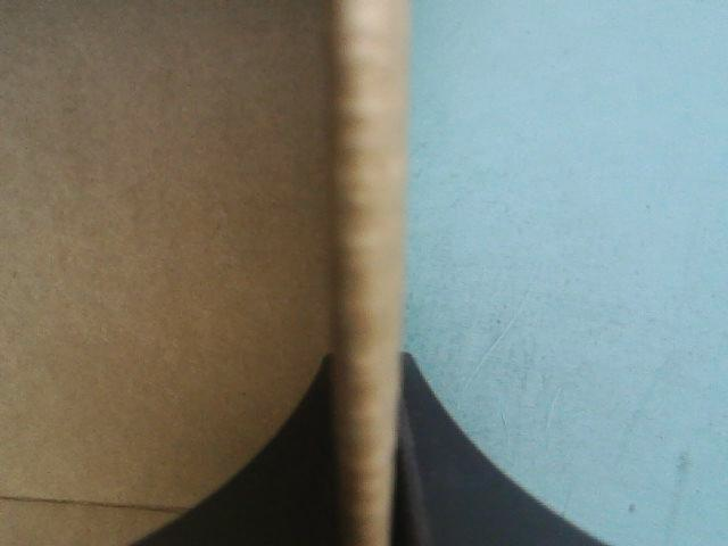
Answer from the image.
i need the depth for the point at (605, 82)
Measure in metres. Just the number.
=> 0.374
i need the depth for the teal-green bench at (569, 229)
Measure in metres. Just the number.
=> 0.346
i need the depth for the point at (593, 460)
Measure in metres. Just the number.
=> 0.308
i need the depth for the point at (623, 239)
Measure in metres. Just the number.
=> 0.342
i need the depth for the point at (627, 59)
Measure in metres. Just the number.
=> 0.378
